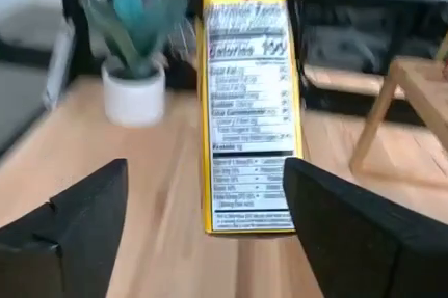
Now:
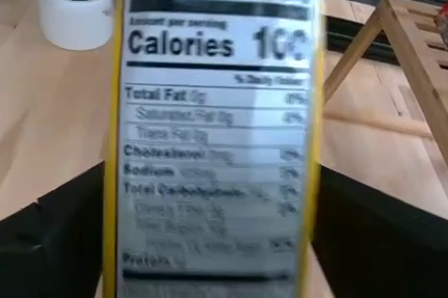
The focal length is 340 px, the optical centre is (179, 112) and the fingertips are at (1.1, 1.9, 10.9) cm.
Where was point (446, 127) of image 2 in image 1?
out of view
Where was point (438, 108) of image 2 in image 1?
out of view
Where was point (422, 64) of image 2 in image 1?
[433, 106]
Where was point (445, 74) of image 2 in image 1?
out of view
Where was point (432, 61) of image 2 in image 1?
[442, 102]
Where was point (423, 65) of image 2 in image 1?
[434, 107]
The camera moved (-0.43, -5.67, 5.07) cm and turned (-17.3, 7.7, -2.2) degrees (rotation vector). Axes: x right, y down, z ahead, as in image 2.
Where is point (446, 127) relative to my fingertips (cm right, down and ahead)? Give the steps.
Same point in image 1: out of view, so can't triangulate
Depth ≈ 23.8 cm
Right of the camera ≈ 18.9 cm
Down from the camera ≈ 1.0 cm
Offset = (right, down, depth) − fingertips = (18.9, 1.0, 23.8) − (1.1, 1.9, 10.9) = (17.8, -0.9, 12.9) cm
Between the fingers? no
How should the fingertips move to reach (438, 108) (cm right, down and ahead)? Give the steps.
Same point in image 1: out of view, so can't triangulate
Depth ≈ 24.9 cm
Right of the camera ≈ 19.2 cm
Down from the camera ≈ -0.3 cm
Offset = (right, down, depth) − fingertips = (19.2, -0.3, 24.9) − (1.1, 1.9, 10.9) = (18.1, -2.2, 14.0) cm
Between the fingers? no
